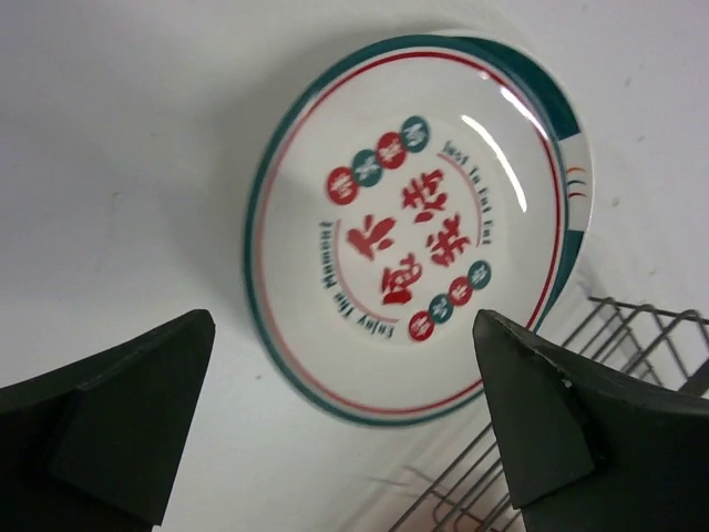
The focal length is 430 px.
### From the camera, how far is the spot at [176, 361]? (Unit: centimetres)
12.0 centimetres from the camera.

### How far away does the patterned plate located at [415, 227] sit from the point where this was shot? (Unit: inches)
Roughly 9.5 inches from the viewpoint.

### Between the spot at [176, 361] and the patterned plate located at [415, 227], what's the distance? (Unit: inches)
Looks like 6.1 inches.

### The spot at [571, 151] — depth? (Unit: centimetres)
About 25.2 centimetres from the camera.

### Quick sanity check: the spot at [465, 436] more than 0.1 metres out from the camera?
yes

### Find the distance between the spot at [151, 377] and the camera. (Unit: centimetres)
Roughly 10.6 centimetres.

